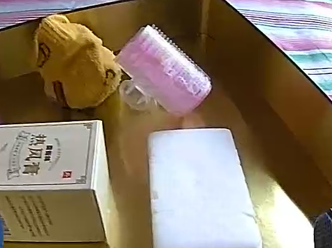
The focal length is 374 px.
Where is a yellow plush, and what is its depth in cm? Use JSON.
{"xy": [73, 63], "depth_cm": 27.0}
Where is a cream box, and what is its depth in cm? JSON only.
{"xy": [19, 179], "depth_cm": 18.0}
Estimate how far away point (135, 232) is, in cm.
21.7
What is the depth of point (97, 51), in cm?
27.2
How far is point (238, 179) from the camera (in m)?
0.219
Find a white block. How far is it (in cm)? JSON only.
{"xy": [198, 196], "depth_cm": 21.0}
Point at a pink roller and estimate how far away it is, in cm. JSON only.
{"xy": [165, 70], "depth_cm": 25.6}
